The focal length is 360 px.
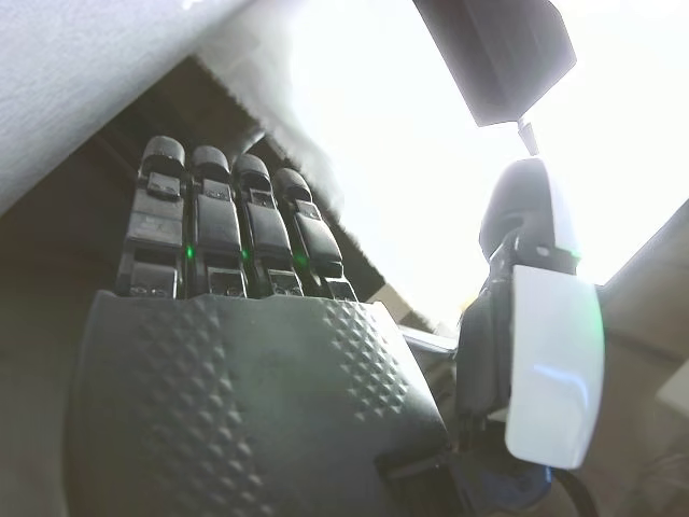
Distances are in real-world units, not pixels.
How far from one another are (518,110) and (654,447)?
198.3cm

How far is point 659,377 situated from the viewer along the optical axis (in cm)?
164.8

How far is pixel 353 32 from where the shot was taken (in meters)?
0.47

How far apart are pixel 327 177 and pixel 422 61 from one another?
0.21 m

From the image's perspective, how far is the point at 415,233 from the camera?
61.4 centimetres

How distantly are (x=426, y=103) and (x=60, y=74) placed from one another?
1.409 feet

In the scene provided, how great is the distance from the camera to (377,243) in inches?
24.43

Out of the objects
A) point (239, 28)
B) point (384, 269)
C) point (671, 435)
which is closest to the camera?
point (239, 28)

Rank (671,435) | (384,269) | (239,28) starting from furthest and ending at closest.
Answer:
(671,435)
(384,269)
(239,28)

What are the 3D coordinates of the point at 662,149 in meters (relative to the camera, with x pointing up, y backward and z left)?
(0.272, -0.699, -0.617)

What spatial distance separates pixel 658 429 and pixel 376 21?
2.01 meters

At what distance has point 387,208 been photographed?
59.1 cm

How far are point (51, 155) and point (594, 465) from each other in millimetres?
2193

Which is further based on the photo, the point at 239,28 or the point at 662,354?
the point at 662,354

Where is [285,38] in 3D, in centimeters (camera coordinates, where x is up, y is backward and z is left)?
(32.6, -46.8, 9.3)

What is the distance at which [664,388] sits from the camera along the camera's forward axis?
63.78 inches

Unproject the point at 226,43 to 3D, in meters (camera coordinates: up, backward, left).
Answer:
(0.318, -0.466, 0.171)

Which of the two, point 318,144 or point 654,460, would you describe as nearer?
point 318,144

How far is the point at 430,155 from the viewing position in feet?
1.82

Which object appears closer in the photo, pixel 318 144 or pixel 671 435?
pixel 318 144

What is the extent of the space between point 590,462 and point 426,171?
181.9 centimetres

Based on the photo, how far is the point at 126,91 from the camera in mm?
384

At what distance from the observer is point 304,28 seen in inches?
18.33
